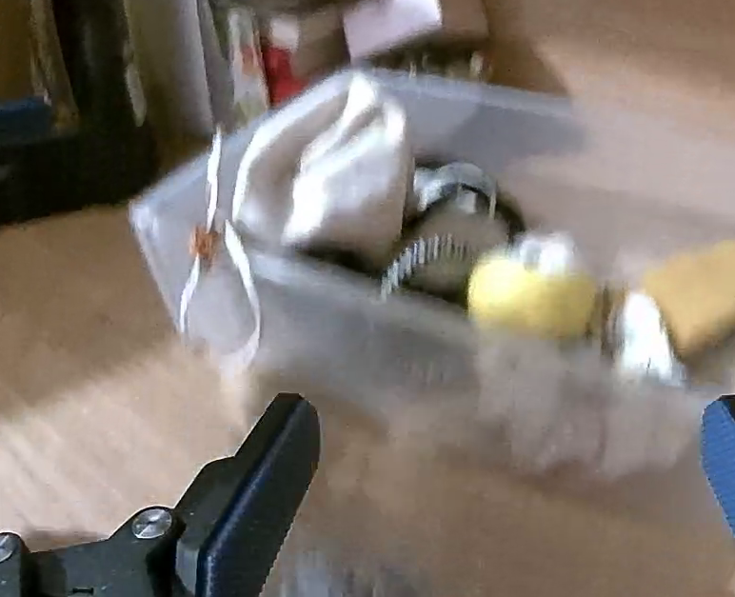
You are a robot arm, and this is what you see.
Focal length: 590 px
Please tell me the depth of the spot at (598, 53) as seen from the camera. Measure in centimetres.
I'd say 34 cm.

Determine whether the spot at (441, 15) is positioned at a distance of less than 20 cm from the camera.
no

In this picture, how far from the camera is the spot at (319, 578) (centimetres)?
Looks like 18 cm.

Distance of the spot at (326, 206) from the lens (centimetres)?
I'd say 22 cm.

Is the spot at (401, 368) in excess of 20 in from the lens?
no

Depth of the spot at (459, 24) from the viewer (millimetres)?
It's 338 mm away.

